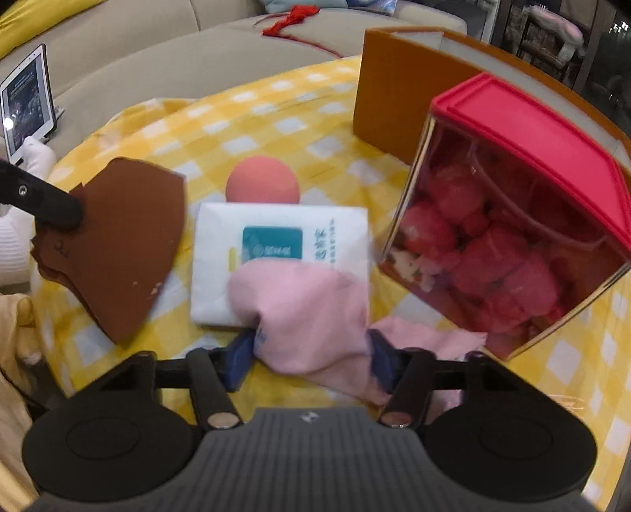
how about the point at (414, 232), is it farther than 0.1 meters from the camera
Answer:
Yes.
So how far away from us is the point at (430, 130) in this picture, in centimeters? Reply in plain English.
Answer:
The distance from the camera to the point at (430, 130) is 10.8 centimeters.
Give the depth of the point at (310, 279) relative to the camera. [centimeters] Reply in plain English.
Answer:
Along the camera's viewing axis, the point at (310, 279) is 12.4 centimeters out.
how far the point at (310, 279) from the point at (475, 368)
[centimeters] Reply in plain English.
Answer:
The point at (310, 279) and the point at (475, 368) are 7.4 centimeters apart.
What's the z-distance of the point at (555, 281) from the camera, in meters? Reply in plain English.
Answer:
The z-distance from the camera to the point at (555, 281) is 0.103 meters.
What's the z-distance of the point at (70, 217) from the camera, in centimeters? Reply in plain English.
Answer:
The camera is separated from the point at (70, 217) by 11.8 centimeters.
